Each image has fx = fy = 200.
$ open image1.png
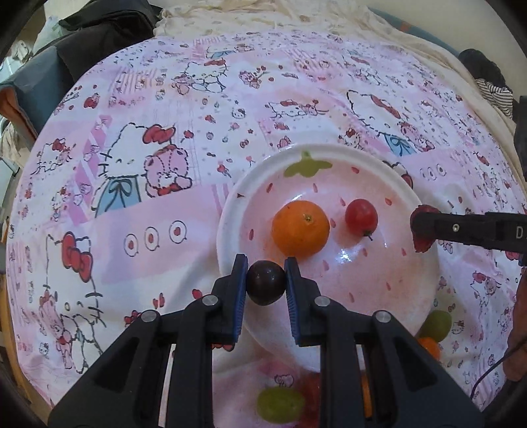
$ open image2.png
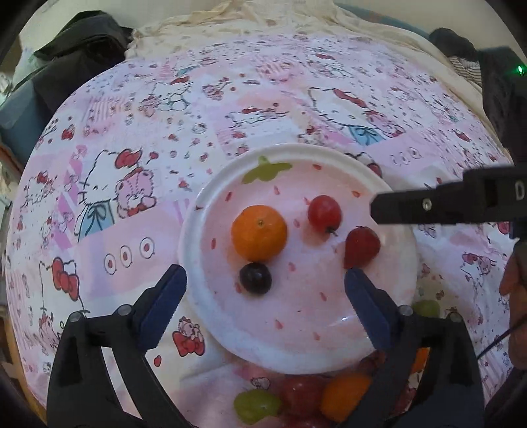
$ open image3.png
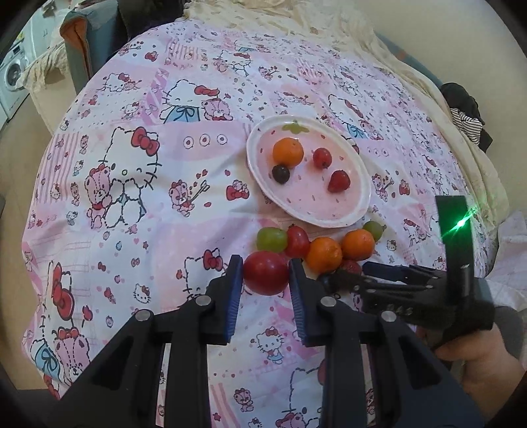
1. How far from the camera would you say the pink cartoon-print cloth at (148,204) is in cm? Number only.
20.0
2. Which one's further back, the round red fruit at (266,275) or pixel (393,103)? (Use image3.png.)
pixel (393,103)
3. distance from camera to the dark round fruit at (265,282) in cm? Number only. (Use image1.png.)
10.1
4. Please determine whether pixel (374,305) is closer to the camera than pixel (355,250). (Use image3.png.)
Yes.
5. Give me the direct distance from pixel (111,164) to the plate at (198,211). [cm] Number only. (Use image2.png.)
14.9
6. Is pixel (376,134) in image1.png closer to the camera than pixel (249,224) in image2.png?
No.
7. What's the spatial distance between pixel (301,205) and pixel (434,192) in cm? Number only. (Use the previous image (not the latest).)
12.6
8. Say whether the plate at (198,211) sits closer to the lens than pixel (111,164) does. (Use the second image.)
Yes.
